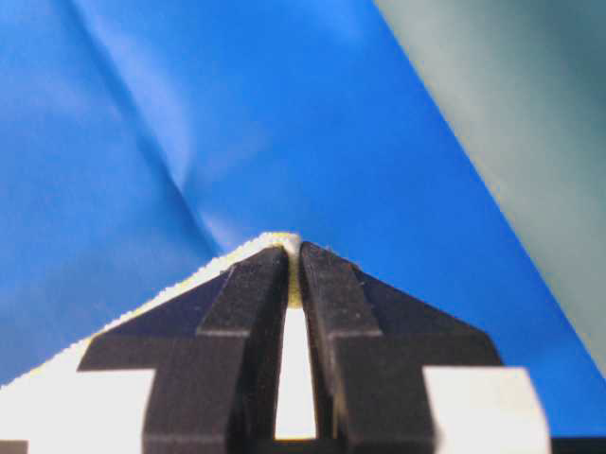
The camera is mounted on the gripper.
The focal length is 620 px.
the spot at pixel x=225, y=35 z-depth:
298 millimeters
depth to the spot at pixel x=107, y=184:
279 millimeters
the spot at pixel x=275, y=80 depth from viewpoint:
294 millimeters
